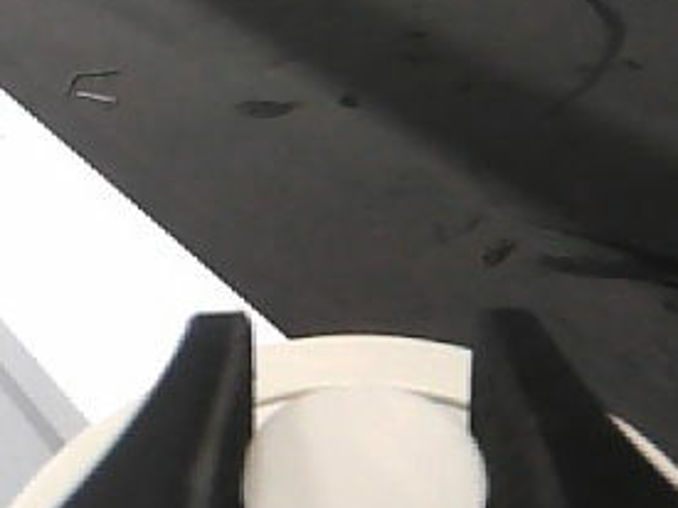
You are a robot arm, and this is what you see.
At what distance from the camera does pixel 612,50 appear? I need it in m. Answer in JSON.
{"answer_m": 0.589}
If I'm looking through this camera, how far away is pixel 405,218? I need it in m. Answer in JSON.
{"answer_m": 0.454}
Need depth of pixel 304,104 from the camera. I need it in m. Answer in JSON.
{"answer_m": 0.528}
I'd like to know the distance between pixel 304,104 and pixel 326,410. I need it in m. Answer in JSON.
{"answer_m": 0.420}
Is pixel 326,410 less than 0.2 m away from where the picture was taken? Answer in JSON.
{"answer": true}
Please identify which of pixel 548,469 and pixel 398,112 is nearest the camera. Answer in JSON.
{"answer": "pixel 548,469"}
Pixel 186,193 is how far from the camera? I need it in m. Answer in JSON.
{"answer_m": 0.463}
